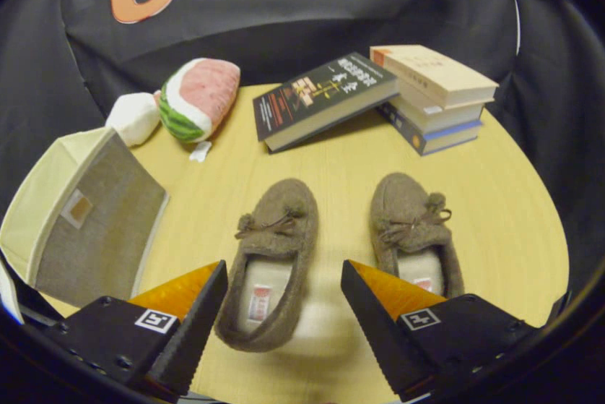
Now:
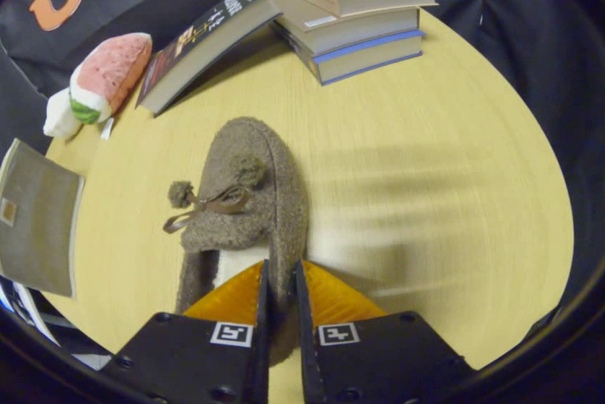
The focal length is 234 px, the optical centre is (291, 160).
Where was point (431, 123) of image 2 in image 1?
[486, 186]
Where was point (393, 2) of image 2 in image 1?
[473, 99]
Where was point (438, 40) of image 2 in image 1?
[486, 126]
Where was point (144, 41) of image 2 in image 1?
[236, 73]
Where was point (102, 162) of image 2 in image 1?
[193, 184]
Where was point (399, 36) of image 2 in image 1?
[469, 124]
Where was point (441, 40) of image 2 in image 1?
[487, 126]
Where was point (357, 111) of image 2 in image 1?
[446, 176]
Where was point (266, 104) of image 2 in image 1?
[385, 163]
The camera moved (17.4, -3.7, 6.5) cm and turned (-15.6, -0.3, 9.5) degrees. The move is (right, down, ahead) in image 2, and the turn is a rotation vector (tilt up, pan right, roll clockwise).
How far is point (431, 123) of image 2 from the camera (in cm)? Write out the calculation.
Same point in image 1: (486, 186)
Lens distortion: too large to triangulate
Depth by eye ≈ 20.2 cm
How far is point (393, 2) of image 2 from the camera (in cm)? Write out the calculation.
Same point in image 1: (473, 99)
Lens distortion: too large to triangulate
Depth by eye ≈ 18.4 cm
